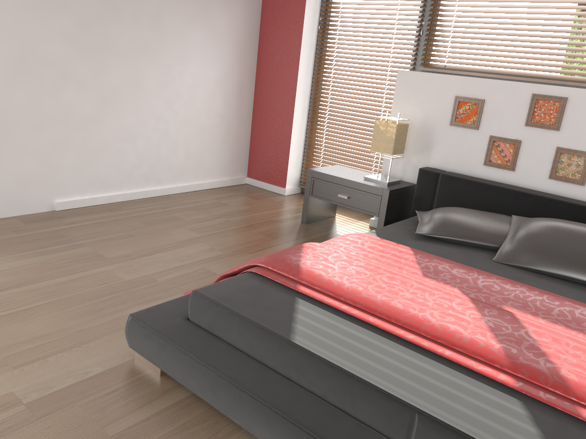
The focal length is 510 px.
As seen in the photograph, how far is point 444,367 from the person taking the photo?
5.10 ft

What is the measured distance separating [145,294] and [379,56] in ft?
8.86

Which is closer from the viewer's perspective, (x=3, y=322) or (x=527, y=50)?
(x=3, y=322)

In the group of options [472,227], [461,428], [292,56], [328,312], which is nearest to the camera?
[461,428]

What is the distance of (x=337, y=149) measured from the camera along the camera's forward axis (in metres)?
4.45

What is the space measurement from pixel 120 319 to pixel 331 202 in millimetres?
1884

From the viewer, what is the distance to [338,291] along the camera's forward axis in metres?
1.90

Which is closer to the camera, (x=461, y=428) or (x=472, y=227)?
(x=461, y=428)

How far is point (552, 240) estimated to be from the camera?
2478 mm

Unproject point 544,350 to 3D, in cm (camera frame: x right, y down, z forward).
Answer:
(80, 42, 162)

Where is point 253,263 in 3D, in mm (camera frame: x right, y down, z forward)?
(-165, 186, 2131)

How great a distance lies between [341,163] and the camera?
14.6 ft

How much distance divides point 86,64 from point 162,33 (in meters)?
0.67

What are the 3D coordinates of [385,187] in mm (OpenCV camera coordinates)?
(631, -215, 3442)

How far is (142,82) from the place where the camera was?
3.80 metres

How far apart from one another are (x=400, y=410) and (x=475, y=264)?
131cm

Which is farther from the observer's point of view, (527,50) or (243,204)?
(243,204)

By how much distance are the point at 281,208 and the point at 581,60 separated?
235cm

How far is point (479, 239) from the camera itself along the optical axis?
8.88 ft

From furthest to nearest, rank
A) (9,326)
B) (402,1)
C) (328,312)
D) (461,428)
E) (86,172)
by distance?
1. (402,1)
2. (86,172)
3. (9,326)
4. (328,312)
5. (461,428)

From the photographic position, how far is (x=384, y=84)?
4.06 m

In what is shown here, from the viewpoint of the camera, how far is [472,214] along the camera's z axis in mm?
2858

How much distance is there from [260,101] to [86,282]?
268cm
